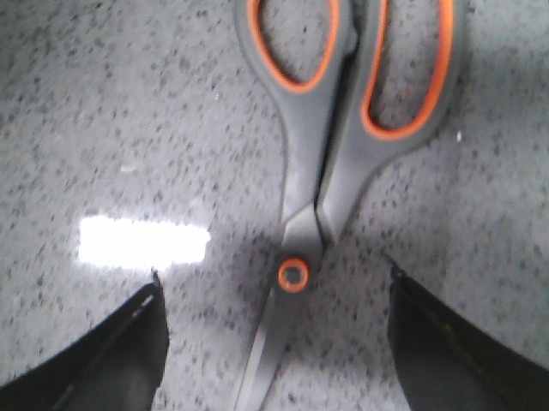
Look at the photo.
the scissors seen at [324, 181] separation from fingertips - 5.0 centimetres
